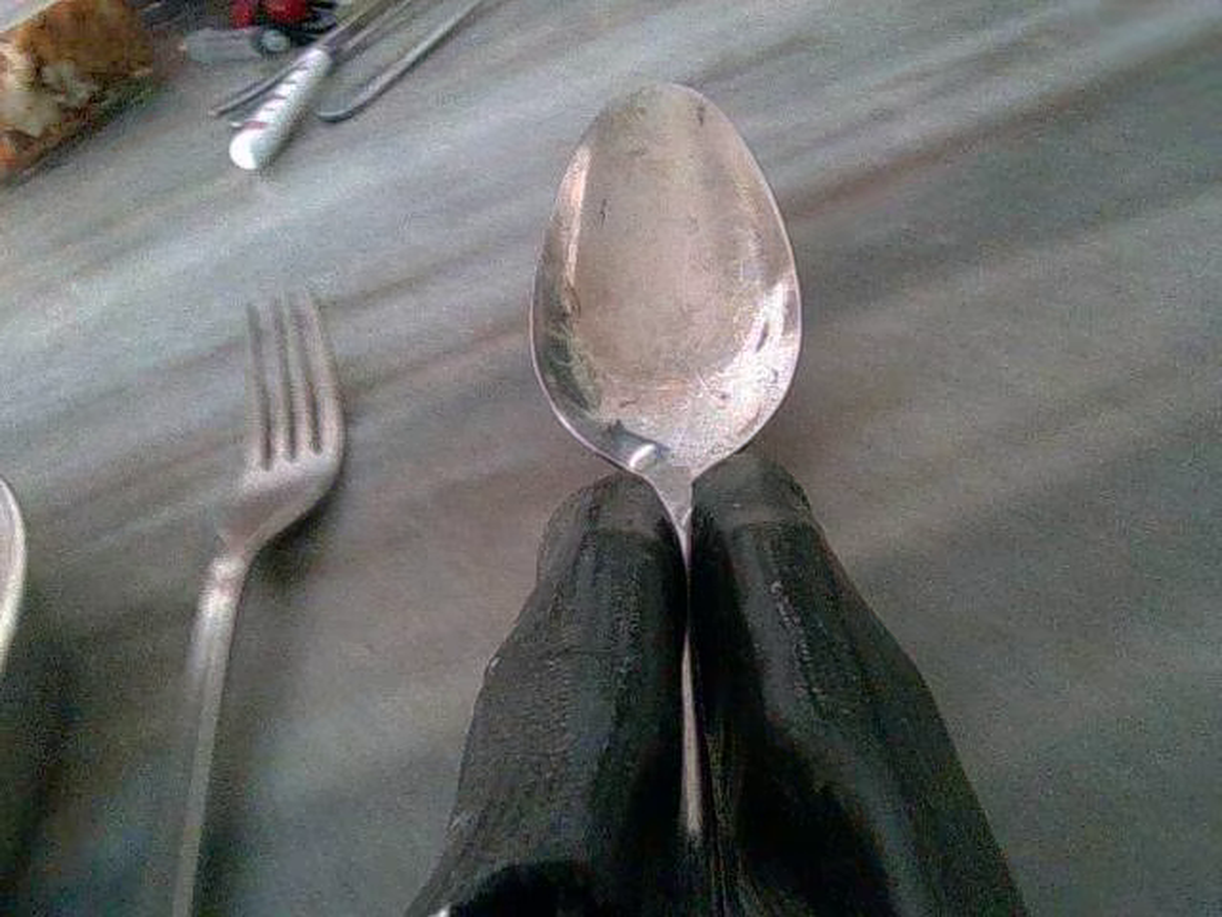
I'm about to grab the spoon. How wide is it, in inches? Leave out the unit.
1.7
